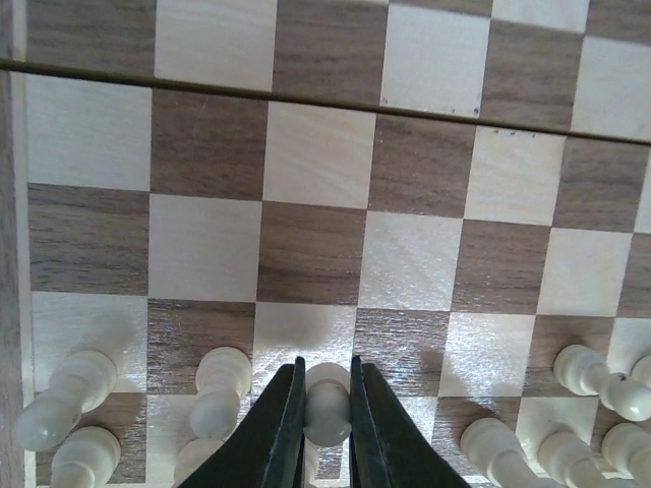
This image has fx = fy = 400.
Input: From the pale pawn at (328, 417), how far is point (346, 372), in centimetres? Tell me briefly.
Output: From the pale pawn at (328, 417) to point (346, 372) it is 1.7 cm.
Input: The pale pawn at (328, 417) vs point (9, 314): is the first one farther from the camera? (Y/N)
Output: N
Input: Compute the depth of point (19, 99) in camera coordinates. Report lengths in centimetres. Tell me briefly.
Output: Point (19, 99) sits 10.1 cm from the camera.
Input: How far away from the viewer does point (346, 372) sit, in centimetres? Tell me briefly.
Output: Relative to the camera, point (346, 372) sits at a depth of 10.0 cm.
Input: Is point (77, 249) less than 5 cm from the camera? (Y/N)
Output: N
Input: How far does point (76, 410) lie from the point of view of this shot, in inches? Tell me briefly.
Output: Point (76, 410) has a depth from the camera of 3.8 in.
